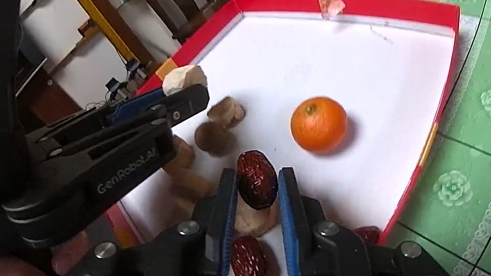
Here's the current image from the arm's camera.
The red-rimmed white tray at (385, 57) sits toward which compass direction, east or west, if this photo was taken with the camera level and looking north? East.
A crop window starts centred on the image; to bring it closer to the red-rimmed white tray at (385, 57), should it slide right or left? Right.
